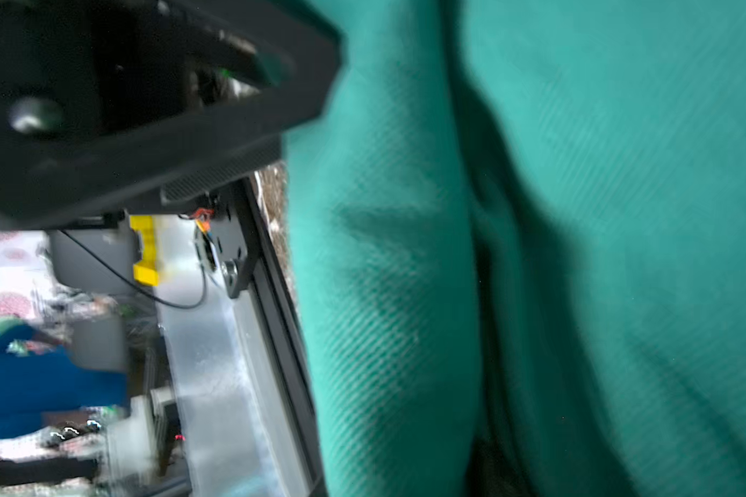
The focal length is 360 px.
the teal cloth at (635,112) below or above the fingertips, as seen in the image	above
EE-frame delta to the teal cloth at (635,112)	right 3.3 centimetres, up 8.1 centimetres, back 0.4 centimetres
